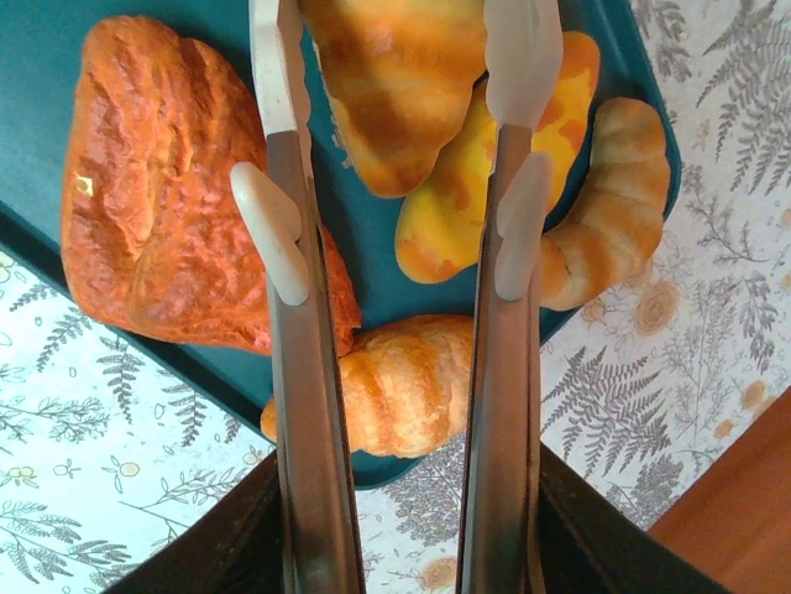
(1) If x were measured rightward from the left edge, which of the teal tray located at (42, 34) and the image centre would have the higher x, the object or the centre?
Solution: The centre
(2) Which of the golden croissant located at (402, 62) or the brown pastry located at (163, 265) does not have the other one to its right, from the camera's view?
Solution: The golden croissant
(3) Which way, rightward or leftward in the camera's view, must the golden croissant be slid to knock into the brown pastry?
Solution: Leftward
(4) Turn the image upside down: which of the brown pastry or the golden croissant would now appear higher?
Solution: The brown pastry
